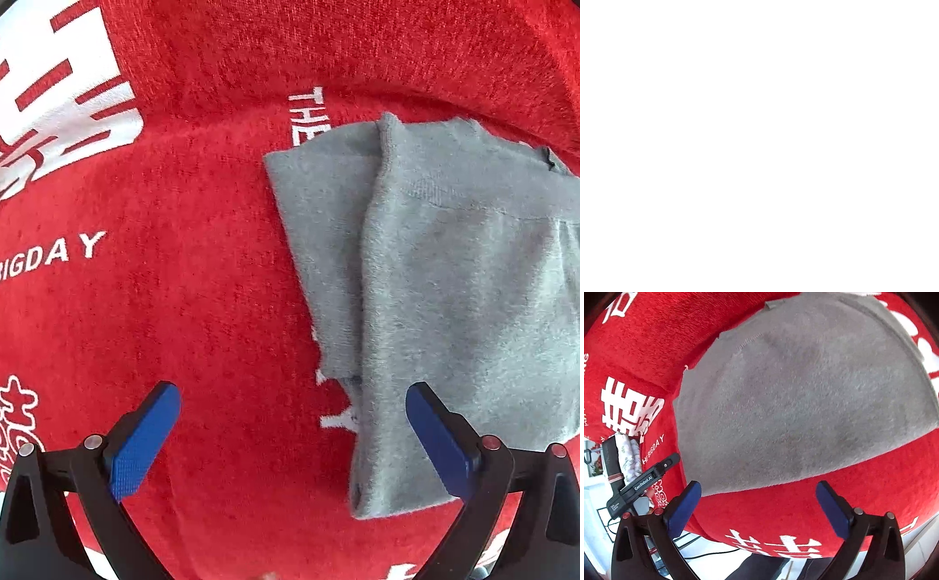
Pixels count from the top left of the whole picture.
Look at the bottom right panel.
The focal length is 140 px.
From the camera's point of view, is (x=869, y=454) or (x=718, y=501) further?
(x=718, y=501)

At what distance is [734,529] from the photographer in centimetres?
21.6

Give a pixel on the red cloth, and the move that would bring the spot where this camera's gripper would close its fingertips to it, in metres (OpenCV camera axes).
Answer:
(806, 513), offset (0.060, 0.056, 0.023)

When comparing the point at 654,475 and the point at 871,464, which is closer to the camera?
the point at 871,464

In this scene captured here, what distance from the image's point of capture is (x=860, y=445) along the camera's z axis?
103mm

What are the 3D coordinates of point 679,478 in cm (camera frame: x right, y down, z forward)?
(-23.4, 10.7, 34.6)

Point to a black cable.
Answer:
(719, 552)

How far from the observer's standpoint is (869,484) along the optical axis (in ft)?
0.373

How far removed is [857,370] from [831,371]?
0.095 feet

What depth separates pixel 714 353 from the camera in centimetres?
21.3

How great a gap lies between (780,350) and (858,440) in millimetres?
122

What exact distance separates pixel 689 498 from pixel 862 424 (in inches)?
6.31

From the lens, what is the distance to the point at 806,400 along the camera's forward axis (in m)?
0.121

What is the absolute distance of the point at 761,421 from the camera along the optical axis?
0.472 ft

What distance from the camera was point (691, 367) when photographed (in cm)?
29.5

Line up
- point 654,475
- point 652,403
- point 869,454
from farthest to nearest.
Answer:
point 652,403 → point 654,475 → point 869,454

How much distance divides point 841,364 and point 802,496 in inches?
6.15

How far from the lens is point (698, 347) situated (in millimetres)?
242

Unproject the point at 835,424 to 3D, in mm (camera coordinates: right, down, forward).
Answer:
(72, -17, 113)
